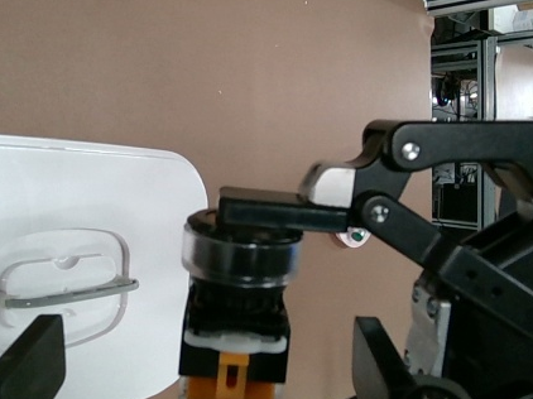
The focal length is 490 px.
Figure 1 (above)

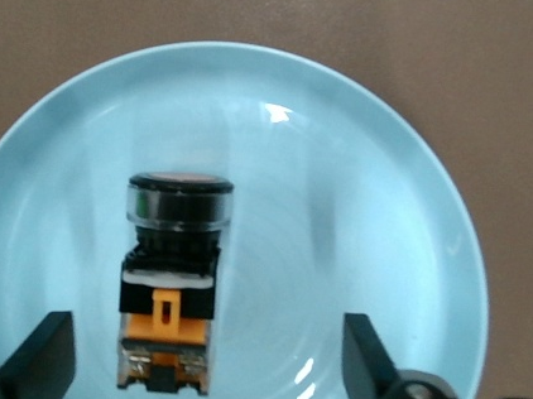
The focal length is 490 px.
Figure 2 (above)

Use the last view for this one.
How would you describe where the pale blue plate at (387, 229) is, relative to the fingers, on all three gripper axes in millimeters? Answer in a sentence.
It's 63 millimeters right, 36 millimeters up and 15 millimeters forward.

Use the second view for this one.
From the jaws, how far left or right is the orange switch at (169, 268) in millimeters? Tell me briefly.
Looks like 11 millimeters left.

